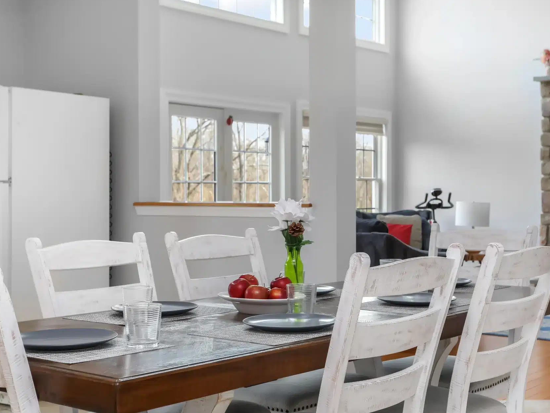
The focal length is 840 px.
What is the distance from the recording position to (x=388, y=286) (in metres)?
1.76

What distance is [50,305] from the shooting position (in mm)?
2468

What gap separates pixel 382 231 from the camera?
695 cm

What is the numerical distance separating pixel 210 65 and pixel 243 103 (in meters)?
0.53

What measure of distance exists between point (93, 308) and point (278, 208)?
26.9 inches

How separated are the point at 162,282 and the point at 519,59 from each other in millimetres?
5819

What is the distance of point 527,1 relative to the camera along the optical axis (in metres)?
9.12

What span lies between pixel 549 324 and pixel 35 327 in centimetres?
527

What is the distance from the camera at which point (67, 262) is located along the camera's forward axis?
100 inches

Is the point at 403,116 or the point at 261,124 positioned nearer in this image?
the point at 261,124

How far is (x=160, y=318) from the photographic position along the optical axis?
1884 mm

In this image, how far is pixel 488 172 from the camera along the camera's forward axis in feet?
30.9

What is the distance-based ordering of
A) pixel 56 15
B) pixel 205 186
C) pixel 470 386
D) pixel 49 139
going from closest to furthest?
pixel 470 386
pixel 49 139
pixel 56 15
pixel 205 186

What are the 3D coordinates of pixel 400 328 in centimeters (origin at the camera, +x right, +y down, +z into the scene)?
(28, 27, 182)

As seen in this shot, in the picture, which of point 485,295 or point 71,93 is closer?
point 485,295

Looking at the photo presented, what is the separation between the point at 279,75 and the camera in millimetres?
8335

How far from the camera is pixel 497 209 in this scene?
934 centimetres

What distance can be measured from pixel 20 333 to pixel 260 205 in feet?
9.42

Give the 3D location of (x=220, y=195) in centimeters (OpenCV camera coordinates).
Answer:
(-51, -11, 784)

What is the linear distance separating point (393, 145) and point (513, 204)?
1.69 m

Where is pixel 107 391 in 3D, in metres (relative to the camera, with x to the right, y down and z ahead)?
(-0.29, 0.32, 1.47)

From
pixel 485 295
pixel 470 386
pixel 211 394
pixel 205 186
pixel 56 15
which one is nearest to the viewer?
pixel 211 394

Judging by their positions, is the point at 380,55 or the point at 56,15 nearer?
the point at 56,15
